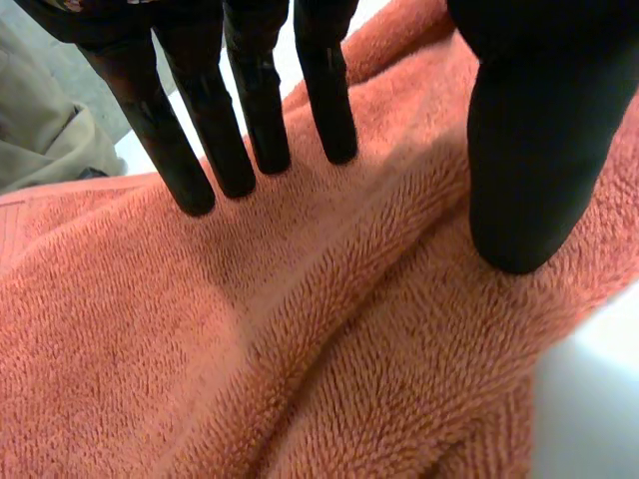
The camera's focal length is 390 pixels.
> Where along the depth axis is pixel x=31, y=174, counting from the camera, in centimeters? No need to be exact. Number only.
31
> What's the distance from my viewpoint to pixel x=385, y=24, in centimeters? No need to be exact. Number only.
18
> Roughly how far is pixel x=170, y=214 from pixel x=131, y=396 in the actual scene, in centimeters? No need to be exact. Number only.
8
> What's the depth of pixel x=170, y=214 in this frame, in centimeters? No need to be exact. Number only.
18
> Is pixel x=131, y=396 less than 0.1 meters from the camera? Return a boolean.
False
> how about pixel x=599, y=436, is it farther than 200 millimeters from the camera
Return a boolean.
False
